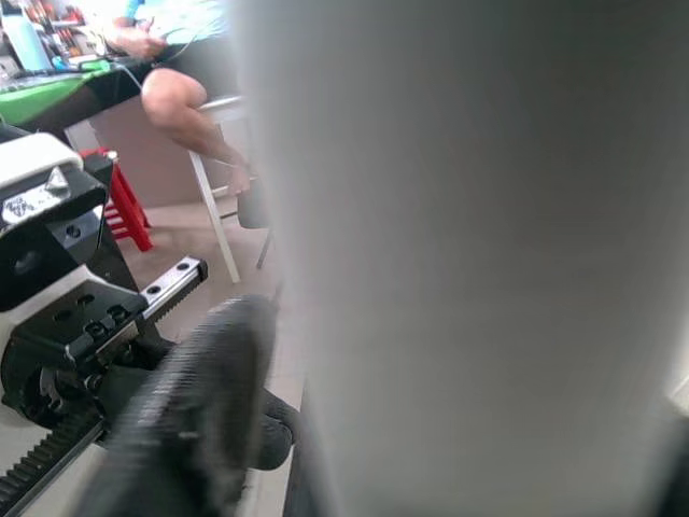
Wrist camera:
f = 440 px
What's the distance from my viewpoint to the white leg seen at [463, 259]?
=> 4.5cm
